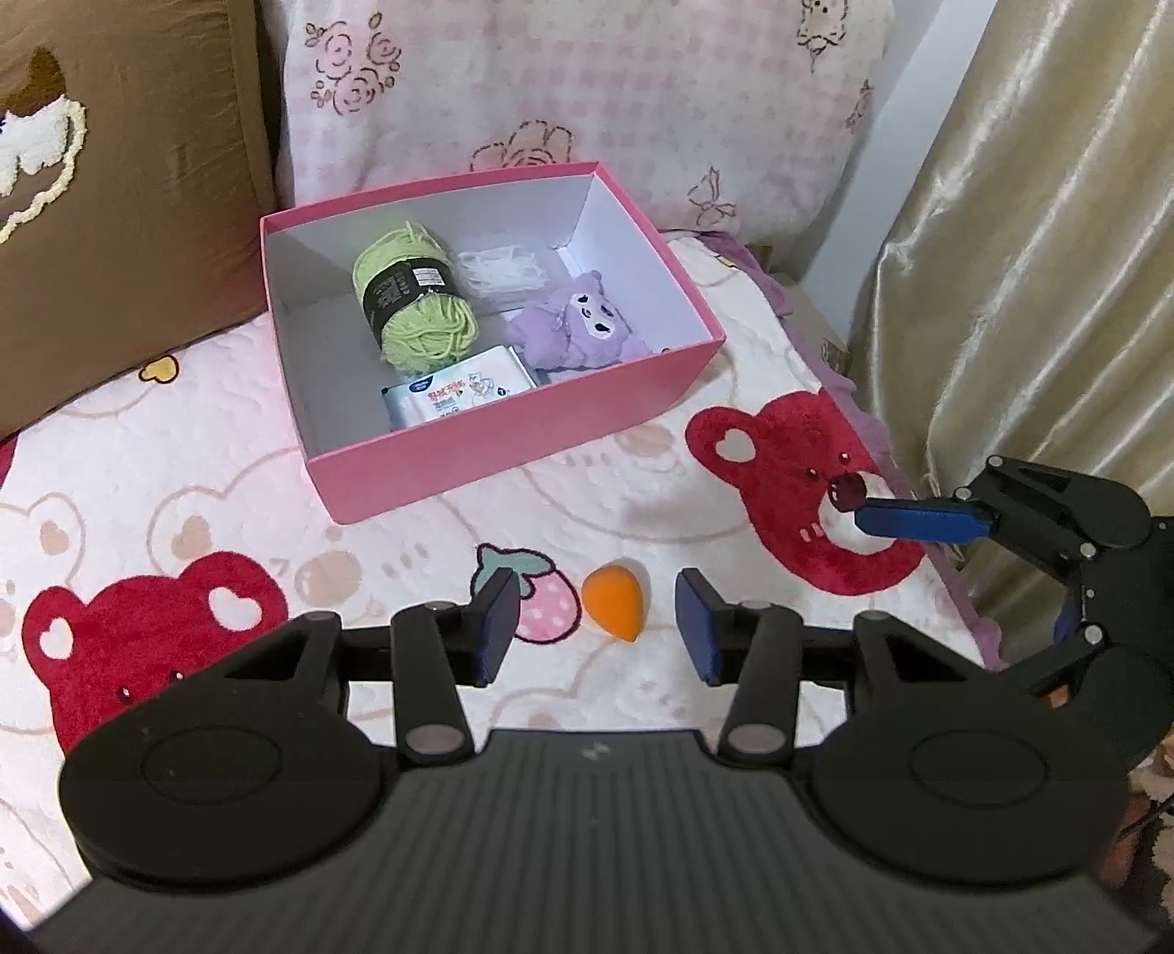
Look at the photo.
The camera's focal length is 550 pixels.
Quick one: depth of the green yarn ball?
0.321 m
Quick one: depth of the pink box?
0.318 m
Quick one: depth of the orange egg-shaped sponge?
0.339 m
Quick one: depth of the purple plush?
0.393 m
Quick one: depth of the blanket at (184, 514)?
0.276 m
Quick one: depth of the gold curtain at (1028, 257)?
0.493 m
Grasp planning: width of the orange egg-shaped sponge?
0.048 m
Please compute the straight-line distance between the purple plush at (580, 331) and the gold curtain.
0.575 m
